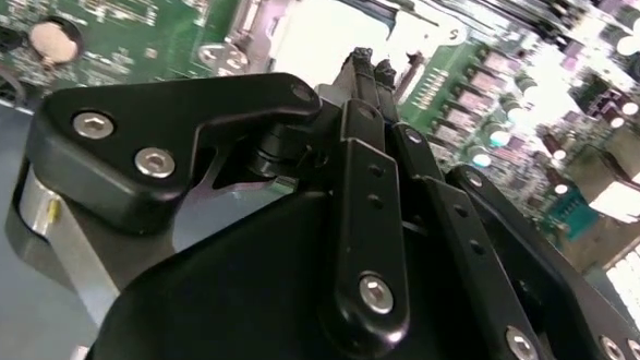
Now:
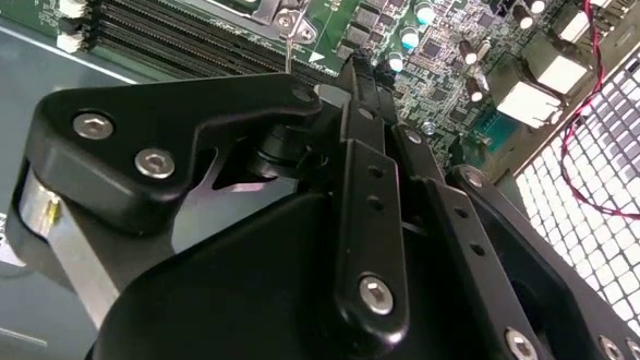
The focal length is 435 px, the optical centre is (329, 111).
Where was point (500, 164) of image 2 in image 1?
[585, 254]
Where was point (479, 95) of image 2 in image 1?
[563, 188]
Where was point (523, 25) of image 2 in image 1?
[614, 125]
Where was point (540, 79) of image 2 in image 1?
[635, 178]
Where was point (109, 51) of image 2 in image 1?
hidden
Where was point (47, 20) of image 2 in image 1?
hidden
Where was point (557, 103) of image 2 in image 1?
out of view
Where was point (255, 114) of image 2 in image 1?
on the gripper
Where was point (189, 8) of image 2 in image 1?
hidden
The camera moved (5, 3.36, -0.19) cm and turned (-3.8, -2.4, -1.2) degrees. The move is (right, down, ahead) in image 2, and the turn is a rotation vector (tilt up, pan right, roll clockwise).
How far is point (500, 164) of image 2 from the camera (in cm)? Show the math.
Match in image 1: (585, 254)
Lens distortion: small
Corrected for the turn = (585, 254) rotated by (3.8, 2.4, 1.2) degrees = (602, 231)
Disparity in x = 602 - 500 = 102 px
Pixels from centre = 602 - 329 = 273 px
Depth = (focal length * move right - pixels from centre * move ahead) / disparity = (435 * 5 - 273 * (-0.19)) / 102 = (2175 - (-51.87)) / 102 = 2226.87 / 102 = 21.8 cm
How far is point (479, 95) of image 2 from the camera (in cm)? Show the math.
Match in image 1: (563, 188)
Lens distortion: small
Corrected for the turn = (563, 188) rotated by (3.8, 2.4, 1.2) degrees = (583, 165)
Disparity in x = 583 - 479 = 104 px
Pixels from centre = 583 - 329 = 254 px
Depth = (focal length * move right - pixels from centre * move ahead) / disparity = (435 * 5 - 254 * (-0.19)) / 104 = (2175 - (-48.26)) / 104 = 2223.26 / 104 = 21.4 cm
